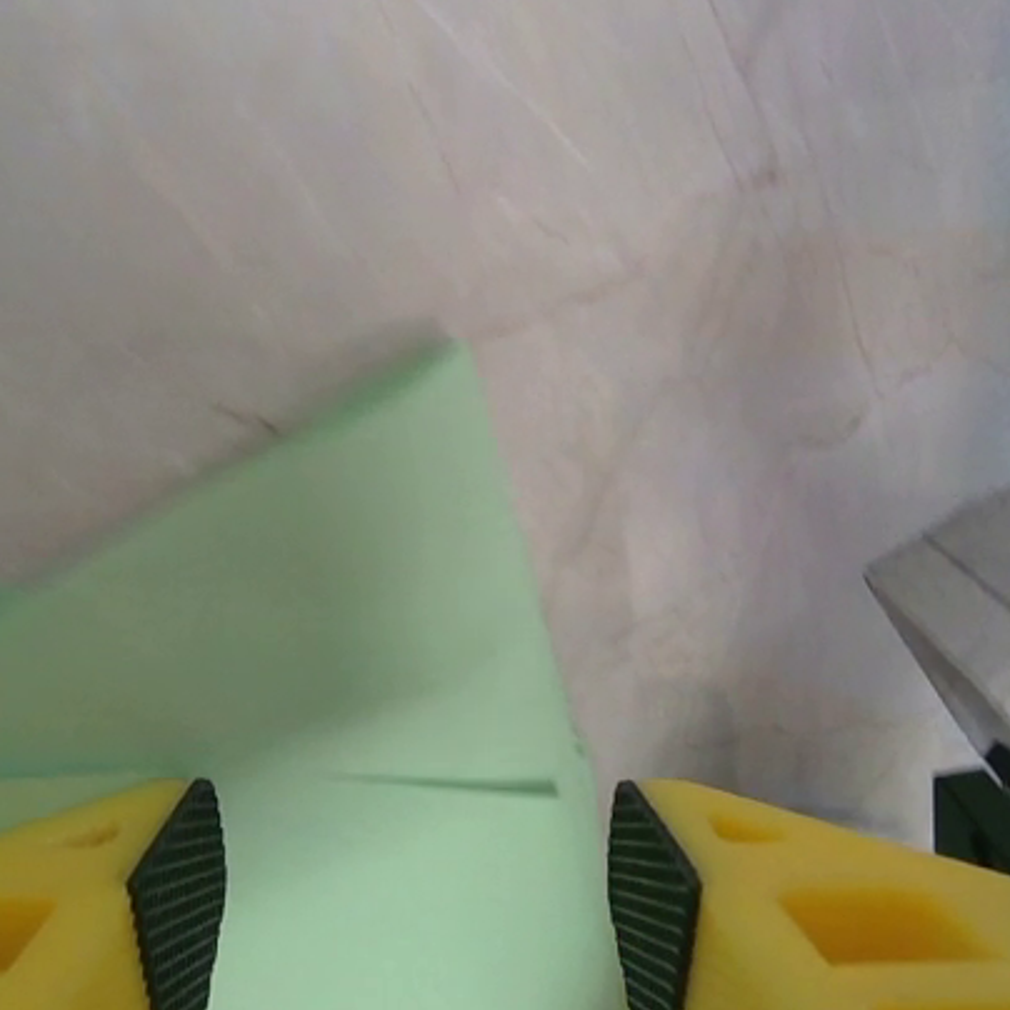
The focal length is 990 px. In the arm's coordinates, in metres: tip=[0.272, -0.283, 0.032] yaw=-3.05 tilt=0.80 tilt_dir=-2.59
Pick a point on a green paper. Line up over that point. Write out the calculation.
Green paper: pixel (326, 608)
Spot straight below the gripper: (310, 779)
Error right in the picture ≈ 0.002 m
Error up in the picture ≈ 0.019 m
Picture right, in the arm's axes = (cos(yaw), sin(yaw)) = (cos(-3.05), sin(-3.05)) = (-0.996, -0.091)
Picture up, in the arm's axes = (-sin(yaw), cos(yaw)) = (0.091, -0.996)
Move = error right · picture right + error up · picture up = 0.002 · (-0.996, -0.091) + 0.019 · (0.091, -0.996) = (0.000, -0.019) m
Target = tip + move = (0.272, -0.283) + (0.000, -0.019) = (0.272, -0.302) m
Length of the move = √(0.000² + (-0.019)²) = 0.019 m
Lined up to begin with (within 0.02 m)? 0.019 < 0.02, so yes
